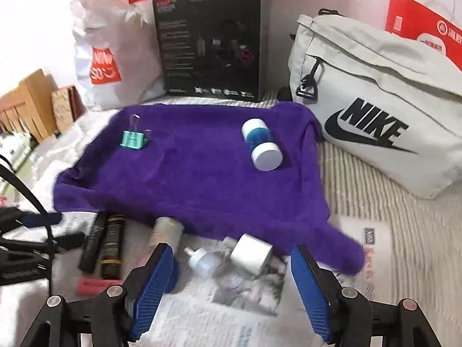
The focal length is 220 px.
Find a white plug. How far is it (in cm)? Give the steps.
Location: (251, 254)
Edges: (243, 269), (259, 239)
Apparent size = √((259 - 243)² + (269 - 239)²) = 34 px
True size ≈ 3.0 cm
Distance = focal length · true size / apparent size = 220 · 3.0 / 34 = 19.4 cm
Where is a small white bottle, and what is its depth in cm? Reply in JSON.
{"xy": [203, 263], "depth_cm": 18.8}
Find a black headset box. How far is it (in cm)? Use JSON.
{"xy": [210, 50], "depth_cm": 35.7}
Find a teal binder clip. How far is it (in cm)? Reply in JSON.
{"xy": [134, 140], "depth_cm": 32.3}
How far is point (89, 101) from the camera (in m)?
0.430
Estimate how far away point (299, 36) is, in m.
0.270
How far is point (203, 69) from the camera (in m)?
0.393
